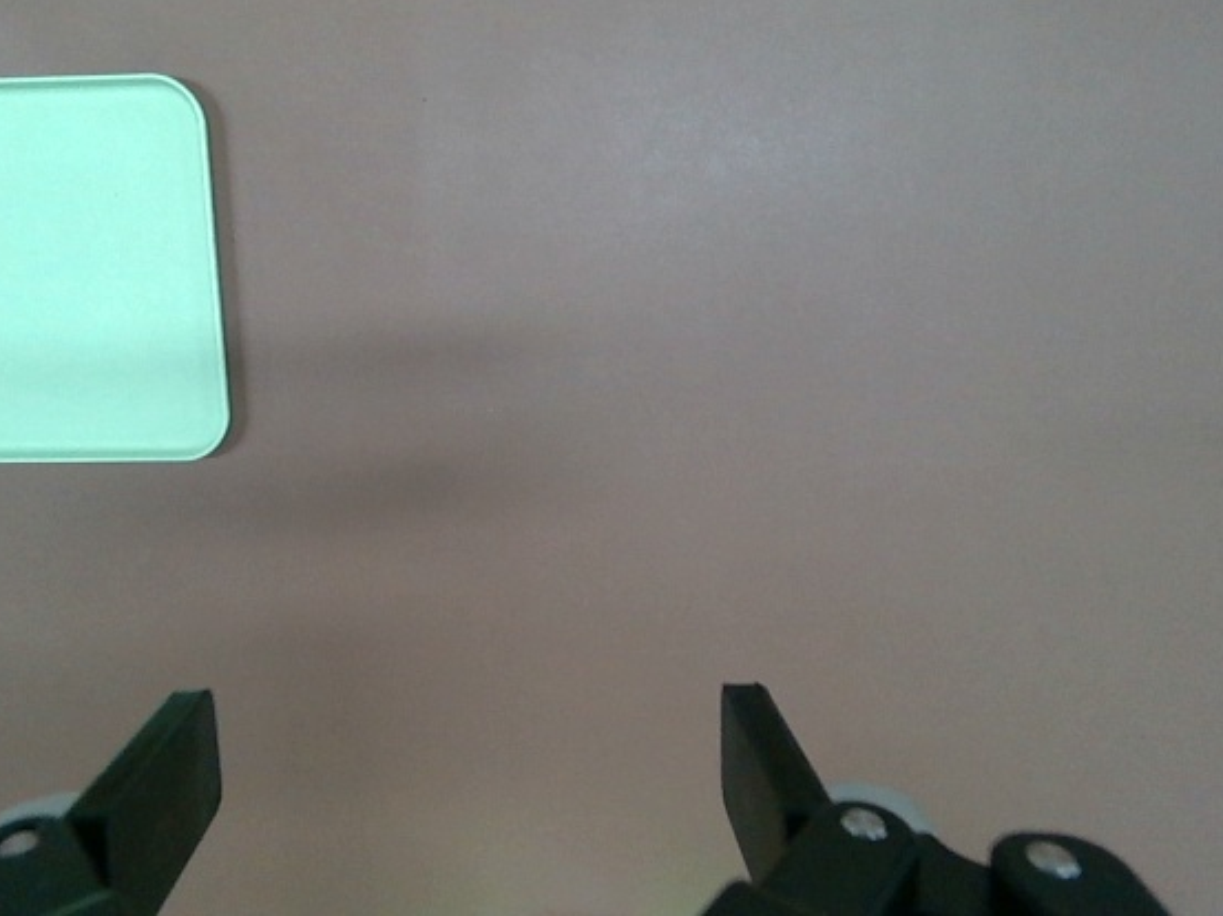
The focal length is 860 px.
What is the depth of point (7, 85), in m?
0.573
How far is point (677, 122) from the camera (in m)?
0.565
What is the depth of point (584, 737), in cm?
65.5
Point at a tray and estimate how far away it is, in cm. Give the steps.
Location: (18, 306)
Edges: (16, 81), (21, 462)
Size in pixels = √((21 − 16)² + (462 − 81)²) = 381 px
True size ≈ 26.8 cm
Depth = focal length × true size ÷ size in pixels = 860 × 26.8 ÷ 381 = 60.5 cm
